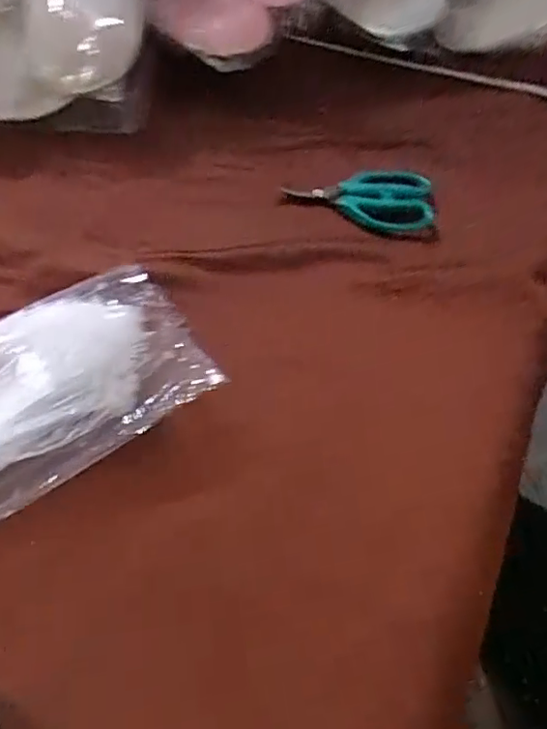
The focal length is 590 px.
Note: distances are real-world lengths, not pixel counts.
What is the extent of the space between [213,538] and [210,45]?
56.7 cm

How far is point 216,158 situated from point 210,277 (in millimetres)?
175

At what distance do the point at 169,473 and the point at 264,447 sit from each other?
0.224 feet

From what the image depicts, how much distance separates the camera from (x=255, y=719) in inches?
12.55

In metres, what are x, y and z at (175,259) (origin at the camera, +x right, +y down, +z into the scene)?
(-0.082, -0.087, 0.488)

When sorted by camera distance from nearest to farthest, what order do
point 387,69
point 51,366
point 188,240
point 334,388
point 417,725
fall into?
1. point 417,725
2. point 51,366
3. point 334,388
4. point 188,240
5. point 387,69

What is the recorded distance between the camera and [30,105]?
62.3 cm

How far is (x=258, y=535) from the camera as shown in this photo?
0.37 m

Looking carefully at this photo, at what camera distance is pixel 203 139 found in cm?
63.1

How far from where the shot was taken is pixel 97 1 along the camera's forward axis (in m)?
0.63

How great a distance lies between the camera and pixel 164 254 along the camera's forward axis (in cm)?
49.7

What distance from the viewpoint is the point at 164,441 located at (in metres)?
0.37

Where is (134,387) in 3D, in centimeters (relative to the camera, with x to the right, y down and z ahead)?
(-9.3, 1.5, 39.4)

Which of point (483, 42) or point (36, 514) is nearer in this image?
point (36, 514)

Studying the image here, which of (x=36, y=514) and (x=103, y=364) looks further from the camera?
(x=103, y=364)

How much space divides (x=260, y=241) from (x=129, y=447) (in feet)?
0.75

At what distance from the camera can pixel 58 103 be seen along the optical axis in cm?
61.1

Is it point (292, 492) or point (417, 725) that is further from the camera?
point (292, 492)

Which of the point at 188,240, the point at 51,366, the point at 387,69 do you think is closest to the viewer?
the point at 51,366

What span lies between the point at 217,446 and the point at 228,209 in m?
0.25

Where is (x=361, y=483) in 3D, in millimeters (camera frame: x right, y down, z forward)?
(61, 82, 404)

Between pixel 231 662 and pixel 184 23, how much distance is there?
2.062 feet

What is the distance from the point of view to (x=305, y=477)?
399mm
